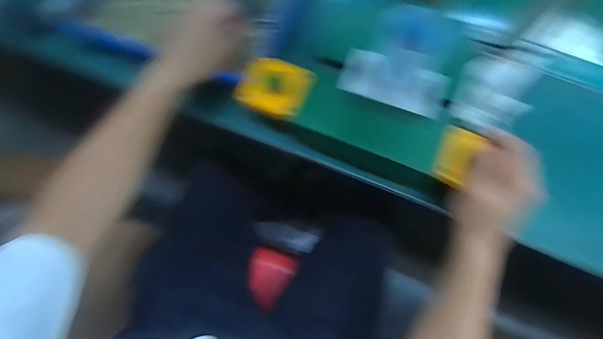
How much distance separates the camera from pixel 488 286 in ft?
1.215

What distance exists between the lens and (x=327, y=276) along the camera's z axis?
1.920ft

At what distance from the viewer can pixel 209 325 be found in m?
0.520

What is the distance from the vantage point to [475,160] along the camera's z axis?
373mm

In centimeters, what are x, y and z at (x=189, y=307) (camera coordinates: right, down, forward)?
(-18.1, 22.3, 52.8)

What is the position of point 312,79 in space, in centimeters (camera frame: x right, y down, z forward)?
(1.4, -11.4, 41.7)

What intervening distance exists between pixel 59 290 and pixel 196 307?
0.244m

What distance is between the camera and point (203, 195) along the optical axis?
2.288 ft

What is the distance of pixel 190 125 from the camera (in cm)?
61.4

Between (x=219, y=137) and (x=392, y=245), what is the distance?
1.301 feet

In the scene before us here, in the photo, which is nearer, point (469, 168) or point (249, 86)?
point (469, 168)

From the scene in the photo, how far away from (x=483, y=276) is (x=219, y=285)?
0.409 meters

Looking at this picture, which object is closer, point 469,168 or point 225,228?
point 469,168

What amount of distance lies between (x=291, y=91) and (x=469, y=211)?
0.259 m

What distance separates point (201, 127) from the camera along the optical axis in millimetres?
632

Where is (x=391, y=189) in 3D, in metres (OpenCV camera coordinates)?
(0.124, 0.028, 0.451)

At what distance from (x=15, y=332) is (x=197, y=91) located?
0.303 meters

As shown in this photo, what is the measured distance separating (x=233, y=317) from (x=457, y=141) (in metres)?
0.436

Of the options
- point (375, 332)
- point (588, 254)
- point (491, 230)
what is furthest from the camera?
point (588, 254)

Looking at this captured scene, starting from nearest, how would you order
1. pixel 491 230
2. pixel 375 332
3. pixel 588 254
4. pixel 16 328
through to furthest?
pixel 16 328 < pixel 491 230 < pixel 375 332 < pixel 588 254

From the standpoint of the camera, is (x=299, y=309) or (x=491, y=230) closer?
(x=491, y=230)

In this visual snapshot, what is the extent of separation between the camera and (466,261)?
1.256 ft

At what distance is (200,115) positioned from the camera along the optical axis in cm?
46.0
